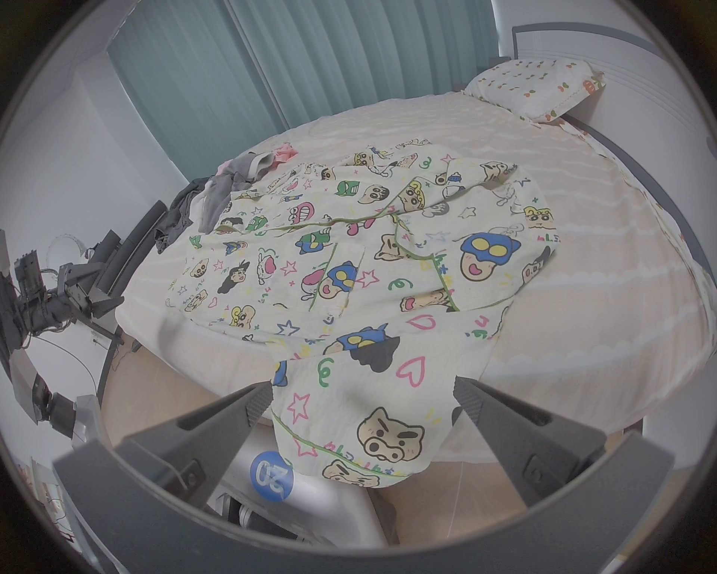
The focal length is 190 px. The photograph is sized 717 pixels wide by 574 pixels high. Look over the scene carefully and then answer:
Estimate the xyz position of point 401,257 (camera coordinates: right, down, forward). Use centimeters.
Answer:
(4.4, -3.1, 19.4)

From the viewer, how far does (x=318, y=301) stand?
0.200 meters

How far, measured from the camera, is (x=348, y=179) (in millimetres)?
321

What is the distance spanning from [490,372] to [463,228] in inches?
5.99

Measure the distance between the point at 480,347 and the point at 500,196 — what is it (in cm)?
19.3

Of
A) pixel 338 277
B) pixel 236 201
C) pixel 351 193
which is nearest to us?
pixel 338 277

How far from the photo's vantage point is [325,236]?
0.823 ft

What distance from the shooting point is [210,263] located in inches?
12.38

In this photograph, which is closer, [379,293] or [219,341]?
[379,293]

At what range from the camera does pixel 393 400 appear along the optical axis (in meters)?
0.129

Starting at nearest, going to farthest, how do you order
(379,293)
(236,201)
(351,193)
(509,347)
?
(509,347)
(379,293)
(351,193)
(236,201)

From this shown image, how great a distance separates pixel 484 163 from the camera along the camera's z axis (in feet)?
0.706

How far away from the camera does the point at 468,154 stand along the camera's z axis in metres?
0.286

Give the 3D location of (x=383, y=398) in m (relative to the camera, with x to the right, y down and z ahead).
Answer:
(0.019, 0.082, 0.131)

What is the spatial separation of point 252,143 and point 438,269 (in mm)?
2084

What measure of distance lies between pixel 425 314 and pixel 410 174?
21.6 centimetres

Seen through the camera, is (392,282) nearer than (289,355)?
No

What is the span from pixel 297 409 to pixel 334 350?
62 millimetres

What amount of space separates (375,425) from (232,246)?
0.359 m

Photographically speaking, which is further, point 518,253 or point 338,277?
point 338,277

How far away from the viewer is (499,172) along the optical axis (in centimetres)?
20.2

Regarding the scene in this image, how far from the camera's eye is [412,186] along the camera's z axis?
0.765ft

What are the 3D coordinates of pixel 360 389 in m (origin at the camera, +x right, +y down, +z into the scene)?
(0.001, 0.077, 0.137)
